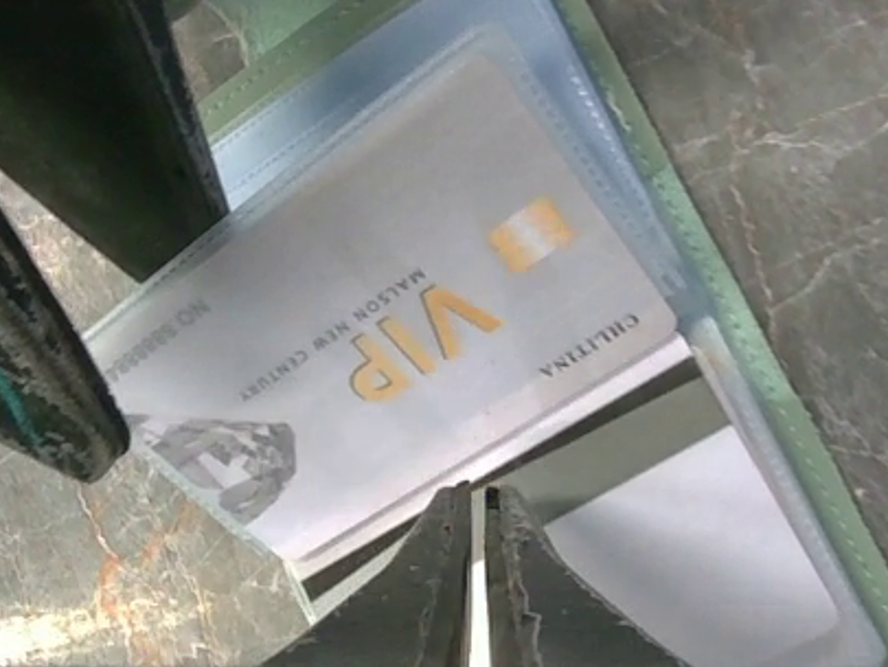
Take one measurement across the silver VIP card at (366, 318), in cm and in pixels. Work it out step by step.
Physical size: about 5.9 cm
Edges: (279, 185), (461, 464)
Apparent size = sqrt((461 - 279)^2 + (464 - 185)^2) = 333 px
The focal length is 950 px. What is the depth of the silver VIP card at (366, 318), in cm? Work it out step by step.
Distance from the camera = focal length * physical size / apparent size = 950 * 5.9 / 333 = 16.8 cm
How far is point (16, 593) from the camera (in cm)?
22.0
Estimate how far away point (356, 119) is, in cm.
16.9
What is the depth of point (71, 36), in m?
0.126
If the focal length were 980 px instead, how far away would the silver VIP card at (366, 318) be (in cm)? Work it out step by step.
Distance from the camera = focal length * physical size / apparent size = 980 * 5.9 / 333 = 17.4 cm
